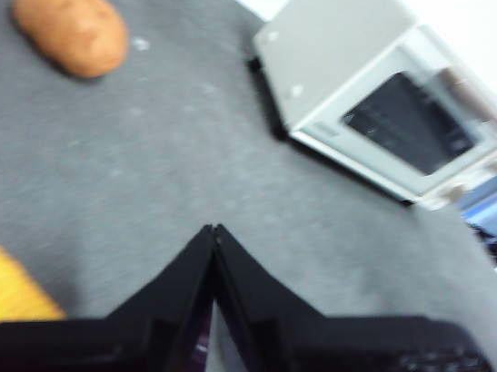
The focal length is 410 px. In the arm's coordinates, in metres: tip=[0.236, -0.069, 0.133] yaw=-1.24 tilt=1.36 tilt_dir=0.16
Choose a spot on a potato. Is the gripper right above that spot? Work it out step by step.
Potato: at (72, 24)
Going straight down, the gripper lands: below the picture
Offset right in the picture: about -0.077 m
Offset up in the picture: about 0.215 m
Picture right, in the arm's axes = (cos(yaw), sin(yaw)) = (cos(-1.24), sin(-1.24)) = (0.325, -0.946)
Picture up, in the arm's axes = (-sin(yaw), cos(yaw)) = (0.946, 0.325)
Move = offset right * picture right + offset up * picture up = -0.077 * (0.325, -0.946) + 0.215 * (0.946, 0.325) = (0.178, 0.143) m
Target = tip + move = (0.236, -0.069) + (0.178, 0.143) = (0.414, 0.074) m
Distance to move = sqrt(0.178^2 + 0.143^2) = 0.228 m
Lined up (within 0.02 m)? 0.228 >= 0.02, so no
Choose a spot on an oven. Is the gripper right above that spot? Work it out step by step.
Oven: at (379, 91)
Going straight down, the gripper lands: below the picture
Offset right in the picture: about 0.216 m
Offset up in the picture: about 0.330 m
Picture right, in the arm's axes = (cos(yaw), sin(yaw)) = (cos(-1.24), sin(-1.24)) = (0.325, -0.946)
Picture up, in the arm's axes = (-sin(yaw), cos(yaw)) = (0.946, 0.325)
Move = offset right * picture right + offset up * picture up = 0.216 * (0.325, -0.946) + 0.330 * (0.946, 0.325) = (0.382, -0.097) m
Target = tip + move = (0.236, -0.069) + (0.382, -0.097) = (0.618, -0.166) m
Distance to move = sqrt(0.382^2 + (-0.097)^2) = 0.394 m
Lined up (within 0.02 m)? 0.394 >= 0.02, so no
